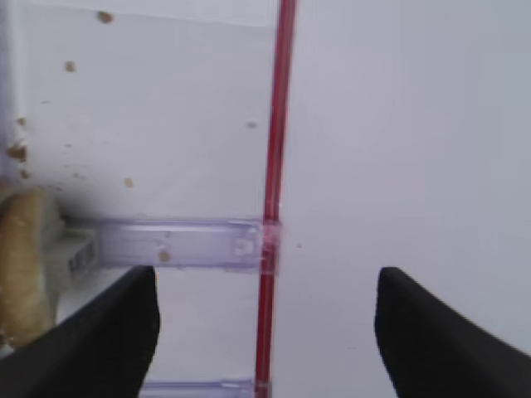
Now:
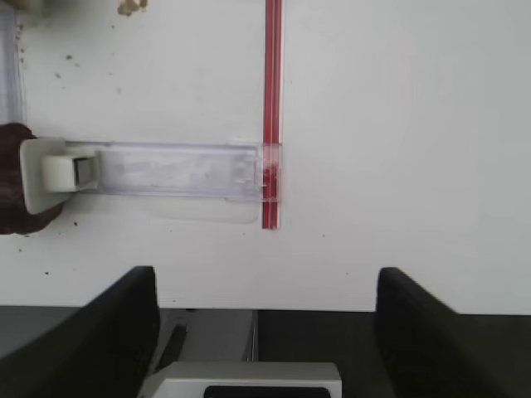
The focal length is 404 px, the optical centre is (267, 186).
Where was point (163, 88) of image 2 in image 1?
[168, 341]
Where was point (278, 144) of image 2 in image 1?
[271, 382]
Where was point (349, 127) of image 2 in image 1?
[334, 367]
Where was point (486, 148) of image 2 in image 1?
hidden
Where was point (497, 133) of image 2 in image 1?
hidden
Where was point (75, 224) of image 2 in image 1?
out of view
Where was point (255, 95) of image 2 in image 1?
[251, 345]
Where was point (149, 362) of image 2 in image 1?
on the gripper
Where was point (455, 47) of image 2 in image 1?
hidden
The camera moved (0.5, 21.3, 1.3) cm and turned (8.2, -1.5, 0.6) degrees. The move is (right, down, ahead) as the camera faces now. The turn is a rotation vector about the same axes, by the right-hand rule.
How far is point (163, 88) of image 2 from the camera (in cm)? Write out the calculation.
In image 1: (168, 341)
Lens distortion: small
Corrected for the turn = (168, 341) rotated by (-8.2, 1.5, -0.6) degrees = (175, 412)
Shift in y = 412 - 88 = 324 px
Pixels from centre = 412 - 186 = 226 px
Depth = (focal length × move down - pixels from centre × move ahead) / shift = (404 × 21.3 - 226 × 1.3) / 324 = (8605.2 - 293.8) / 324 = 8311.4 / 324 = 25.7 cm
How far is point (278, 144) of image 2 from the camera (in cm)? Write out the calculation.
In image 1: (271, 382)
Lens distortion: small
Corrected for the turn = (271, 382) rotated by (-8.2, 1.5, -0.6) degrees = (285, 459)
Shift in y = 459 - 144 = 315 px
Pixels from centre = 459 - 186 = 273 px
Depth = (focal length × move down - pixels from centre × move ahead) / shift = (404 × 21.3 - 273 × 1.3) / 315 = (8605.2 - 354.9) / 315 = 8250.3 / 315 = 26.2 cm
